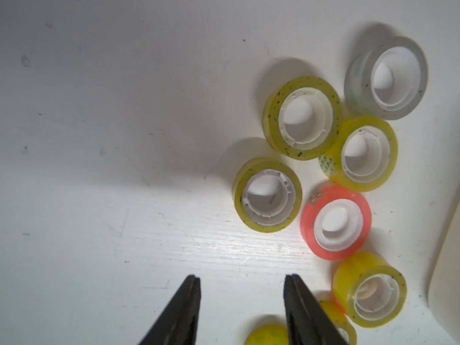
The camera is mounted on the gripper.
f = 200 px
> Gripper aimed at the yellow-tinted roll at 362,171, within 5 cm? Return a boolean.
false
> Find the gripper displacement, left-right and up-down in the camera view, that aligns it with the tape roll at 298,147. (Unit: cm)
3.5 to the right, 4.0 up
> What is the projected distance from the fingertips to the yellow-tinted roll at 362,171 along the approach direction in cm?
6.9
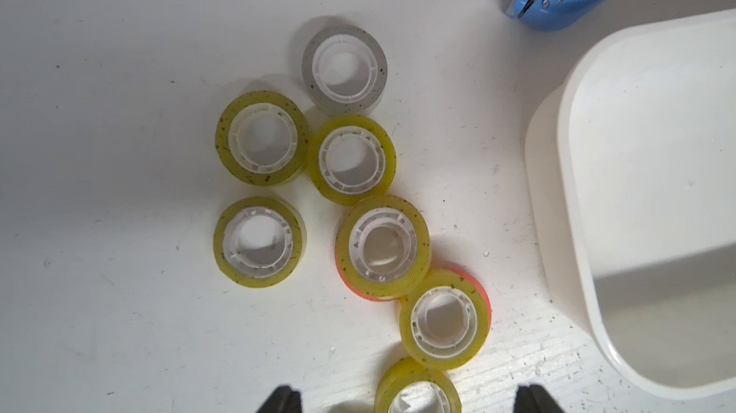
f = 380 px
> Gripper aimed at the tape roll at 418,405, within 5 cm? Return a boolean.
false
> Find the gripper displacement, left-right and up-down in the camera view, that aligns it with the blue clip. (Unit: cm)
7.8 to the right, 7.7 up
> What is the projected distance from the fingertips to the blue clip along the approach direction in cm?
17.8
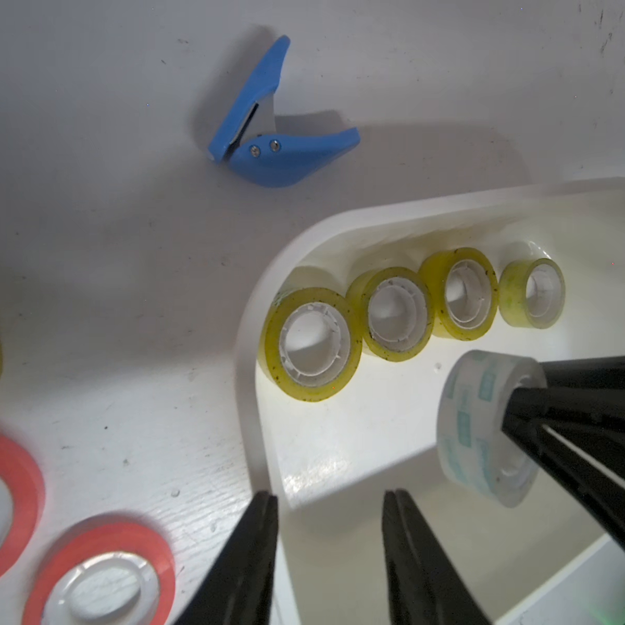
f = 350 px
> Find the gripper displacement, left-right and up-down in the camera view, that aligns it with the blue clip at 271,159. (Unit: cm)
2.6 to the left, 7.3 up
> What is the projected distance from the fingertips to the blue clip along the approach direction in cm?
9.5
